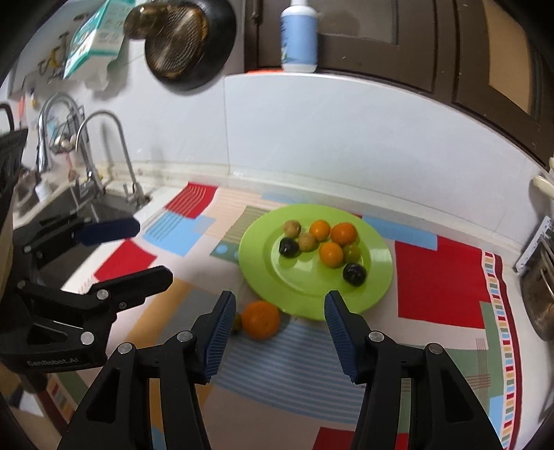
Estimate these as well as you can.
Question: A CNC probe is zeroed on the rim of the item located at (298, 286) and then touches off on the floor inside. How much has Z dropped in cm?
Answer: 1.5 centimeters

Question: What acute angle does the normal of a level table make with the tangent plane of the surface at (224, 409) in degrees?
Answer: 90 deg

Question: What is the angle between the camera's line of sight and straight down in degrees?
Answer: 52 deg

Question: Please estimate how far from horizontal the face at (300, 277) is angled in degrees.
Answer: 2 deg

